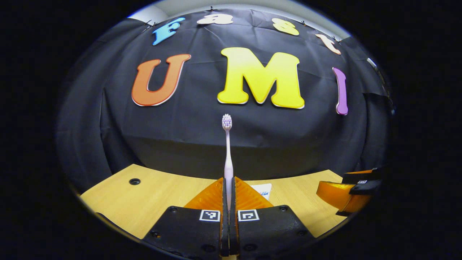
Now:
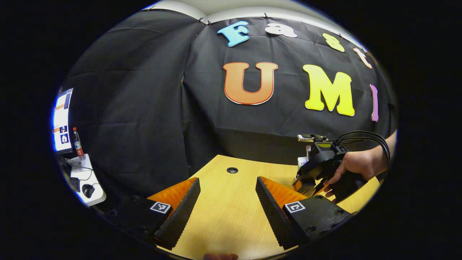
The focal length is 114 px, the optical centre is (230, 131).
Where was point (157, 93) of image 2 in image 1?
[84, 102]
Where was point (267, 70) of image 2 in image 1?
[176, 62]
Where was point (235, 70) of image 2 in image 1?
[146, 69]
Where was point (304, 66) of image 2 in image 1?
[224, 50]
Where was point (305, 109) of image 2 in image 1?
[218, 104]
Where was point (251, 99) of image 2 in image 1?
[152, 99]
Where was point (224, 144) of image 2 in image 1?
[135, 153]
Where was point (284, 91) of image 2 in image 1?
[193, 84]
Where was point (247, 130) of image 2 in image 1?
[148, 136]
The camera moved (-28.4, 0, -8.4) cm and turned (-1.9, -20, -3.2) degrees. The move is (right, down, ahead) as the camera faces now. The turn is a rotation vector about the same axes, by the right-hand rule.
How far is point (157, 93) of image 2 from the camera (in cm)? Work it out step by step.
Match in image 1: (84, 102)
Lens distortion: too large to triangulate
Depth ≈ 46.6 cm
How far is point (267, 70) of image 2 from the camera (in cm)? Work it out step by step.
Match in image 1: (176, 62)
Lens distortion: too large to triangulate
Depth ≈ 53.3 cm
